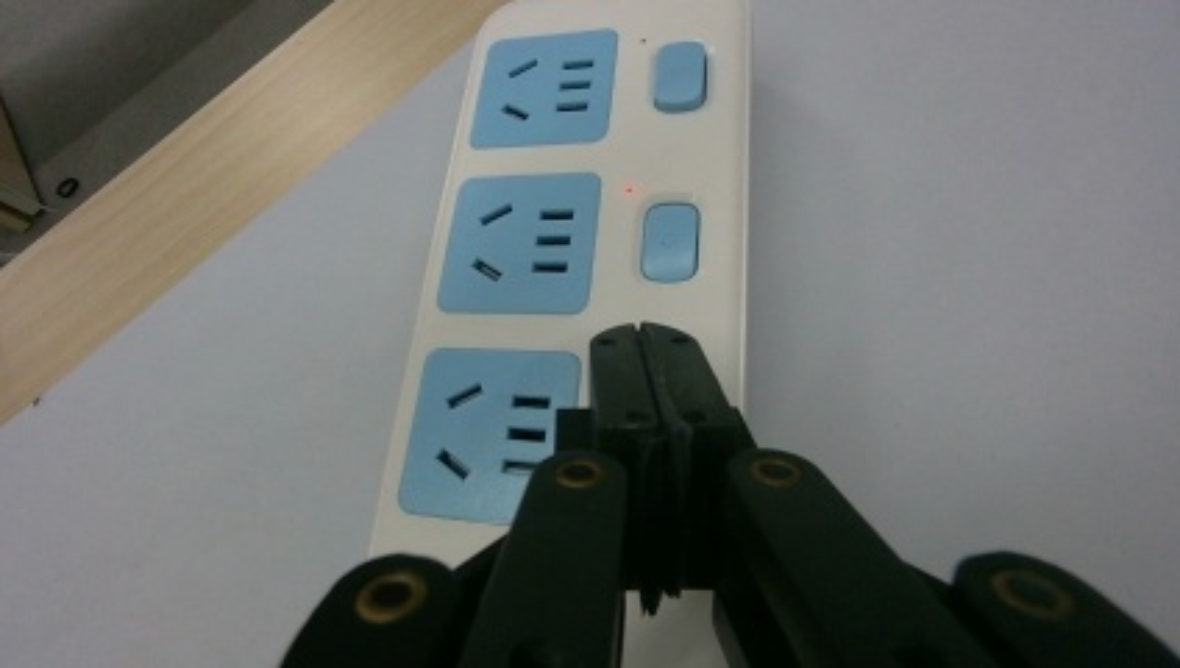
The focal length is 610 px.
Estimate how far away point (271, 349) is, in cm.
17.7
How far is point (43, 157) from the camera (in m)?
1.381
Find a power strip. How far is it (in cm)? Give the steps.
Position in the image: (591, 229)
Edges: (430, 253), (745, 310)
Size in the image = √((745 − 430)² + (310 − 253)²) = 320 px
True size ≈ 7.1 cm
Distance from the camera = focal length × true size ÷ size in the image = 610 × 7.1 ÷ 320 = 13.5 cm
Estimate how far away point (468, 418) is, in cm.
12.2
